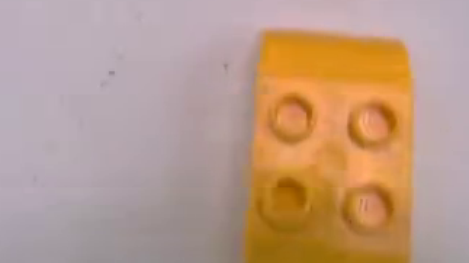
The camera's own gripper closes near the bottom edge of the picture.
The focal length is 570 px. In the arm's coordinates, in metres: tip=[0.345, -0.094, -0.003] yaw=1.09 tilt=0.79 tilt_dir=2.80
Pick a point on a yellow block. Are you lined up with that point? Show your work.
Yellow block: at (331, 162)
Going straight down, the gripper lands at: (235, 256)
Error right in the image ≈ 0.020 m
Error up in the image ≈ 0.018 m
Image right, in the arm's axes = (cos(yaw), sin(yaw)) = (cos(1.09), sin(1.09)) = (0.462, 0.887)
Image up, in the arm's axes = (-sin(yaw), cos(yaw)) = (-0.887, 0.462)
Move = error right × image right + error up × image up = 0.020 × (0.462, 0.887) + 0.018 × (-0.887, 0.462) = (-0.007, 0.026) m
New position = tip + move = (0.345, -0.094) + (-0.007, 0.026) = (0.338, -0.068) m
Length of the move = √((-0.007)² + 0.026²) = 0.027 m
Lined up (within 0.02 m)? 0.027 ≥ 0.02, so no
